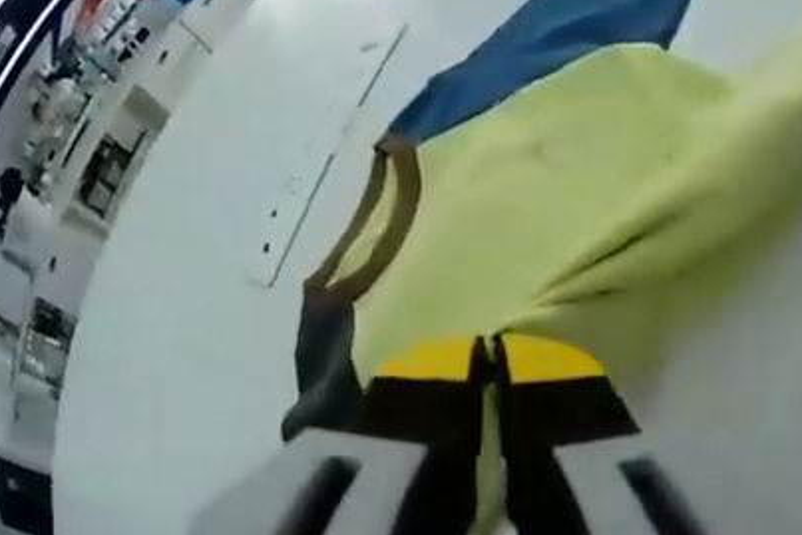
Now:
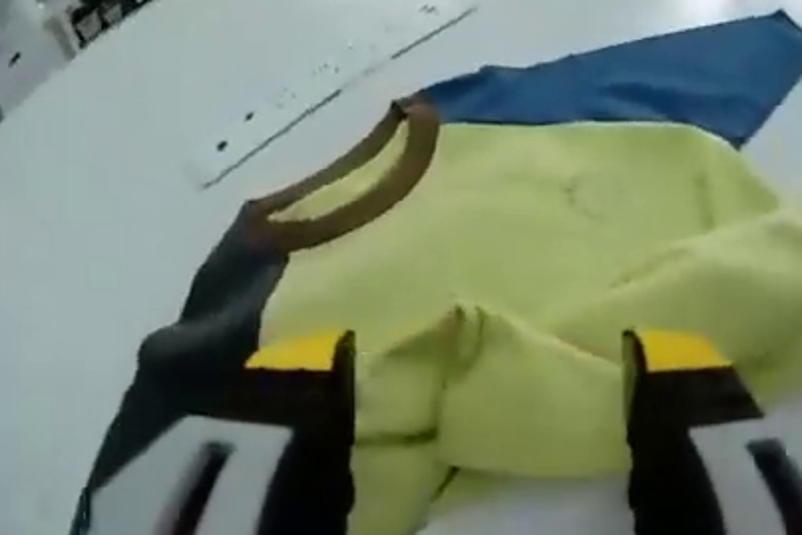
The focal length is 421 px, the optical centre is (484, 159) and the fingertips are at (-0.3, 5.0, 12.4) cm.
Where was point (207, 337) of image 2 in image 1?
[324, 395]
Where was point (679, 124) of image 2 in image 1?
[608, 46]
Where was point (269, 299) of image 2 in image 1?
[353, 344]
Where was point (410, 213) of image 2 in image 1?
[423, 230]
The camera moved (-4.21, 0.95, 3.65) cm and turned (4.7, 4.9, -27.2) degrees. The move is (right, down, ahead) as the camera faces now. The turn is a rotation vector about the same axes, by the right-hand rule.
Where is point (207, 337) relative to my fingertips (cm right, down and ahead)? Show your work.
Same point in image 1: (324, 395)
Lens distortion: too large to triangulate
Depth ≈ 15.7 cm
Right of the camera ≈ -13.3 cm
Down from the camera ≈ 8.6 cm
From the fingertips = (right, down, depth) − fingertips = (-13.3, 8.6, 15.7) − (-0.3, 5.0, 12.4) = (-13.0, 3.6, 3.3) cm
If I closed now, would that point be between the fingertips? no
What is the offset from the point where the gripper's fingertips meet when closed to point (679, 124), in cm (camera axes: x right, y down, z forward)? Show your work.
Same point in image 1: (608, 46)
Lens distortion: too large to triangulate
Depth ≈ 24.7 cm
Right of the camera ≈ 12.4 cm
Down from the camera ≈ -2.2 cm
From the fingertips = (right, down, depth) − fingertips = (12.4, -2.2, 24.7) − (-0.3, 5.0, 12.4) = (12.7, -7.2, 12.3) cm
If I closed now, would that point be between the fingertips? no
